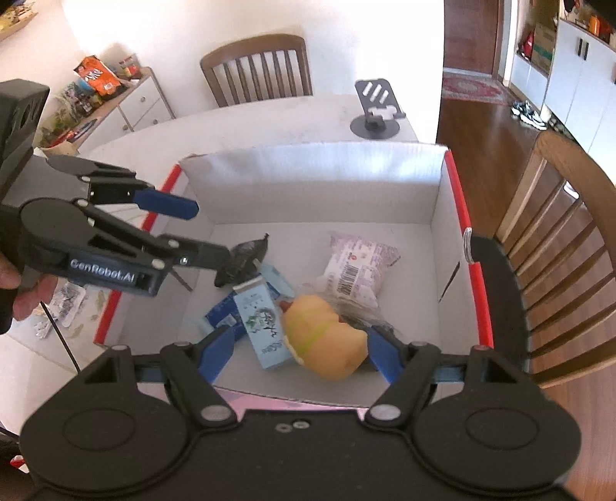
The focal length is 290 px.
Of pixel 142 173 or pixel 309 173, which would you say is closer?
pixel 309 173

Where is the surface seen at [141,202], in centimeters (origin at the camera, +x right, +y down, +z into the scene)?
(-11.8, -4.6, 18.6)

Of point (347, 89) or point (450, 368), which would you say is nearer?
point (450, 368)

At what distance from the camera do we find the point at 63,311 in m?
0.330

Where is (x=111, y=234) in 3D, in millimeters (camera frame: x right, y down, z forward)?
(-96, -15, 121)

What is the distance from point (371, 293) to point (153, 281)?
164mm

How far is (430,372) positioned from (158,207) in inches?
7.99

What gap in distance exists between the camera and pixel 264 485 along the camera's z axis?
36 mm

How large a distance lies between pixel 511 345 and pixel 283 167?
58.5 cm

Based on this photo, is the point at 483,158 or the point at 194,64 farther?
the point at 483,158

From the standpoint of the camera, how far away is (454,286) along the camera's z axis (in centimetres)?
20.6

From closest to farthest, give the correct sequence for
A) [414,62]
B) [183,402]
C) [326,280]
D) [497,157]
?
[183,402] < [326,280] < [414,62] < [497,157]

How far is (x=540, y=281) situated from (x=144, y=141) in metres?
0.979

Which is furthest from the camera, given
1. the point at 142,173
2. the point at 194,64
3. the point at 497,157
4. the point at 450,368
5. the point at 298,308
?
the point at 497,157

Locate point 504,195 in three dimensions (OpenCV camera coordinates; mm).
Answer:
(1075, -368, 1219)

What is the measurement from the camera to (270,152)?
0.262m

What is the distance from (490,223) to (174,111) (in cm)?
165.2

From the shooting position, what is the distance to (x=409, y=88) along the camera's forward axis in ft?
3.339

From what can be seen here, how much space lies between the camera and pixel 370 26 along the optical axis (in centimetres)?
80.3

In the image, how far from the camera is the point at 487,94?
5.788 ft

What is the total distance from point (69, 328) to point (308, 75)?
112.6cm

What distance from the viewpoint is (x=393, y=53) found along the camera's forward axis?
891mm

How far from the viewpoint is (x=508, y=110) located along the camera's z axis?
162.3 cm
